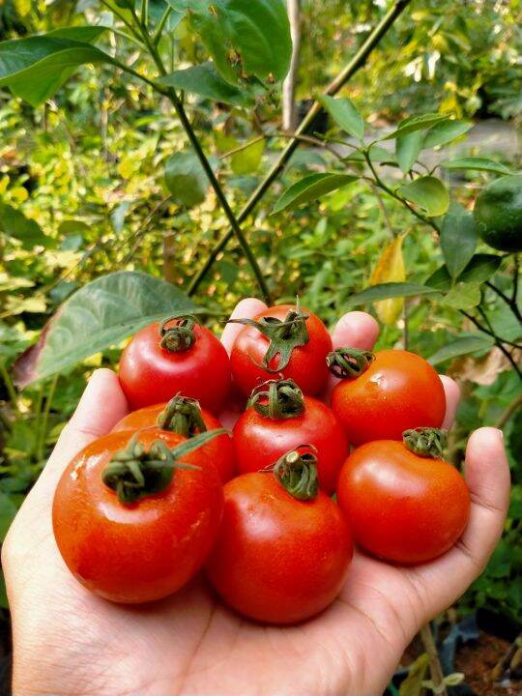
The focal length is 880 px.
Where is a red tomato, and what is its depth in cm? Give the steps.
Pixel: (137, 527)
Opposite edges: (56, 536), (220, 507)
Size in the image = √((220 − 56)² + (536 − 507)²) = 167 px
Real size ≈ 4.8 cm
Depth = focal length × real size / size in the image = 880 × 4.8 / 167 = 25.3 cm
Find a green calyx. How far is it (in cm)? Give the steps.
Pixel: (149, 466)
Opposite edges: (106, 485), (225, 430)
Size in the image = √((225 − 106)² + (485 − 430)²) = 131 px
Real size ≈ 3.7 cm
Depth = focal length × real size / size in the image = 880 × 3.7 / 131 = 24.9 cm
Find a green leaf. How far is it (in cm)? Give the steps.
Pixel: (99, 321)
Opposite edges: (14, 371), (170, 284)
Size in the image = √((170 − 14)² + (371 − 284)²) = 179 px
Real size ≈ 7.0 cm
Depth = focal length × real size / size in the image = 880 × 7.0 / 179 = 34.4 cm
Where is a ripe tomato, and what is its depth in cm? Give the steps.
Pixel: (277, 551)
Opposite edges: (241, 476), (312, 615)
Size in the image = √((312 − 241)² + (615 − 476)²) = 156 px
Real size ≈ 5.0 cm
Depth = focal length × real size / size in the image = 880 × 5.0 / 156 = 28.2 cm
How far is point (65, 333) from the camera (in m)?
0.336
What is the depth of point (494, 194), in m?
0.300
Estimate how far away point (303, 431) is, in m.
0.310
